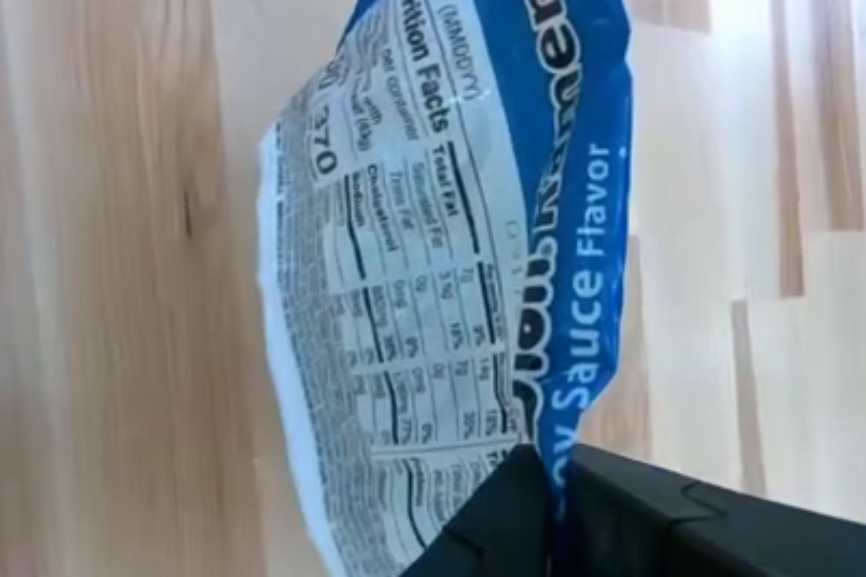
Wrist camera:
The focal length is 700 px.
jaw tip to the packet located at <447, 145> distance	0.057 m
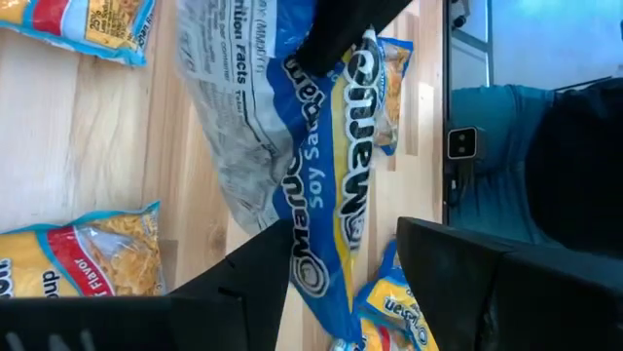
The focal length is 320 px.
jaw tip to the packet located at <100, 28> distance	0.247 m
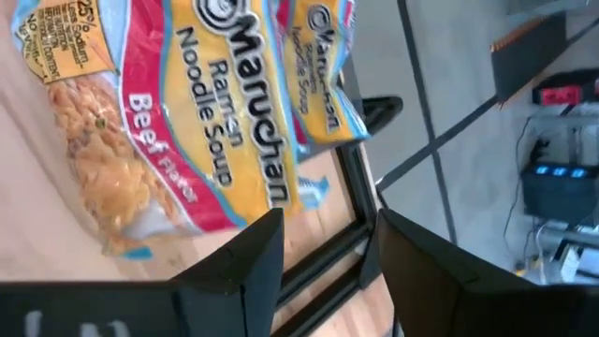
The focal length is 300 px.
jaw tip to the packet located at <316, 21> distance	0.173 m
